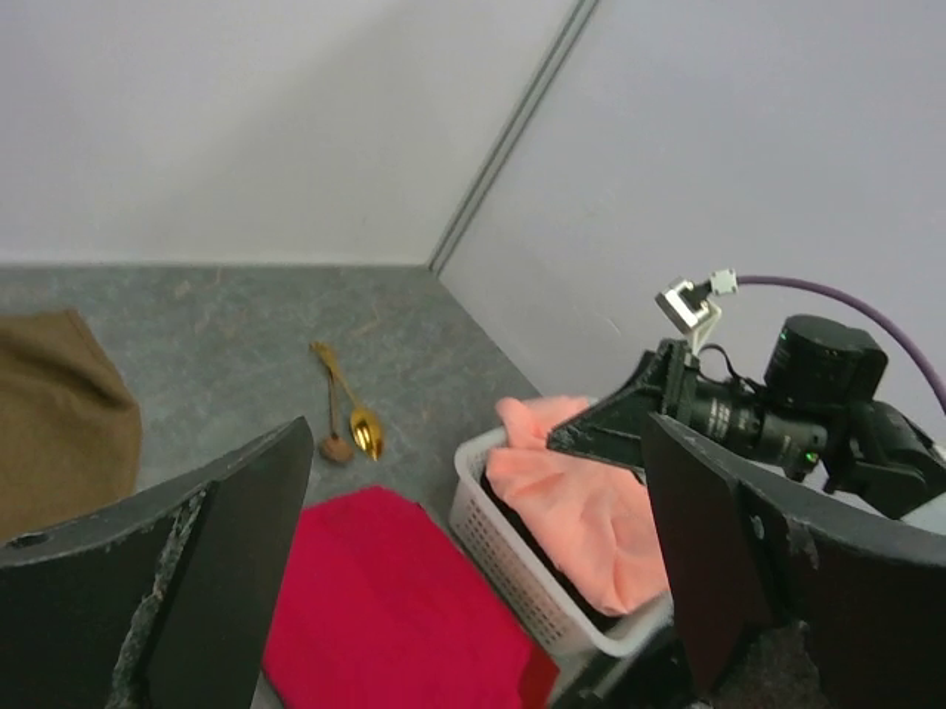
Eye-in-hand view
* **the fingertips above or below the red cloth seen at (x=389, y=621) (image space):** above
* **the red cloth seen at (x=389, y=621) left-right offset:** 8.2 cm to the left
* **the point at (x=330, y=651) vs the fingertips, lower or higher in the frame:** lower
